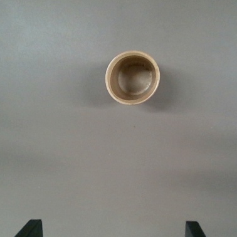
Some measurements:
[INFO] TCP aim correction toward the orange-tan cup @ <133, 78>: 1.5 centimeters to the right, 14.0 centimeters up
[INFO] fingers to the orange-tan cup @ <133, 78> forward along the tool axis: 33.4 centimeters
